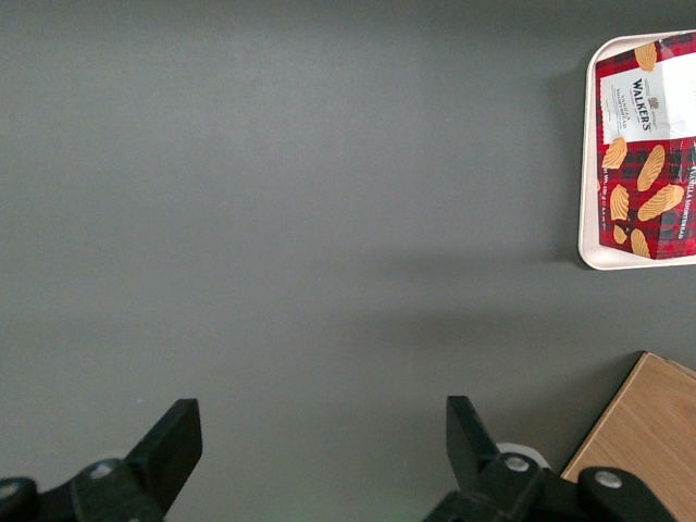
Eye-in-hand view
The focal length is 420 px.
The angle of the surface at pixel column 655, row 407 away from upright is 1 deg.
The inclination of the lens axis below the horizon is 76 deg.
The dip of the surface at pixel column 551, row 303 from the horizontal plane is 0 deg.
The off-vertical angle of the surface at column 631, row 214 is 6 deg.
